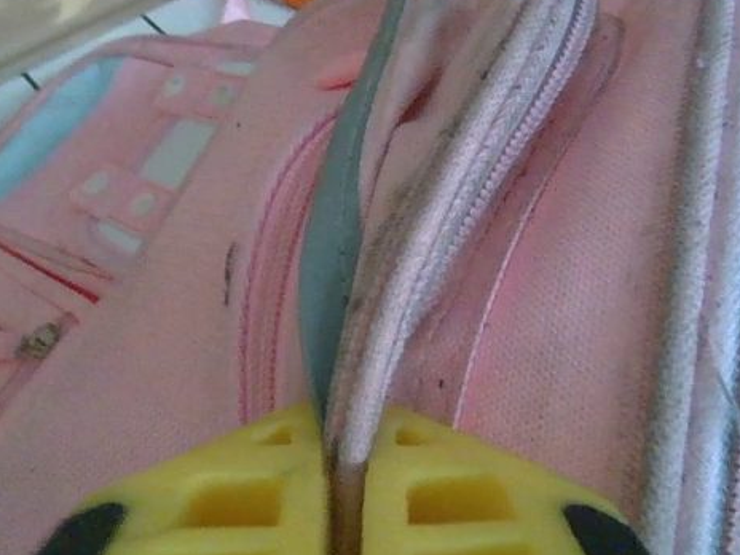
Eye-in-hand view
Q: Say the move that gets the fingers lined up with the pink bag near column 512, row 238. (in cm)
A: 2.6 cm to the right, then 2.7 cm up
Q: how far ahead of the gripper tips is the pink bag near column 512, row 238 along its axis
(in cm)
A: 1.3 cm
